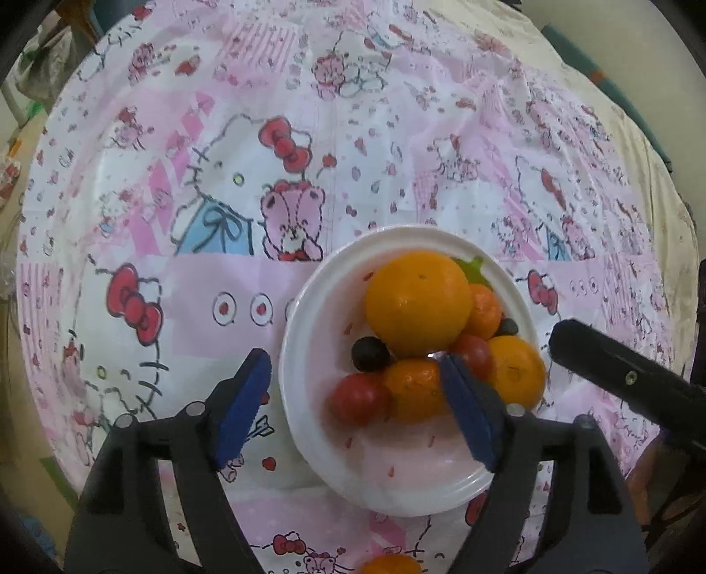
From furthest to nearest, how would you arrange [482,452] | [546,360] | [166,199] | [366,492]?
[546,360]
[166,199]
[366,492]
[482,452]

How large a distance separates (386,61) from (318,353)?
1.060 feet

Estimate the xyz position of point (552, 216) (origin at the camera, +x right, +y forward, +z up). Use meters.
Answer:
(0.229, 0.248, 0.078)

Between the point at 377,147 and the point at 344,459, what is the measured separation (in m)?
0.223

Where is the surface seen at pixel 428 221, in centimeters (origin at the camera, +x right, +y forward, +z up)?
(5.9, 20.7, 4.9)

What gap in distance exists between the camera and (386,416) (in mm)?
161

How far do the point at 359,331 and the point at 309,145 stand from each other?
5.66 inches

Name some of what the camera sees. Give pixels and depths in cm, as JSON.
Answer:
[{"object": "white plate", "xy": [318, 446], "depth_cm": 12.5}, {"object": "pink patterned cloth", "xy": [353, 133], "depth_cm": 19.6}]

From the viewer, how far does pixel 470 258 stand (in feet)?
0.642

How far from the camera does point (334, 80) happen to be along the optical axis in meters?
0.231

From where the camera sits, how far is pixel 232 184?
6.43 inches

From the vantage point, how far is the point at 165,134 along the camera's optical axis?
6.06 inches

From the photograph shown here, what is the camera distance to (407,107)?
0.230 metres

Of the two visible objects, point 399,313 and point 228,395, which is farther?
point 399,313

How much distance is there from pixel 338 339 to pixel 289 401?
50mm

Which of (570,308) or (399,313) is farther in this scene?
(570,308)

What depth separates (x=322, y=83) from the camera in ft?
0.748

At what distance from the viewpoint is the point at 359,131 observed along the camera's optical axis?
0.647 ft
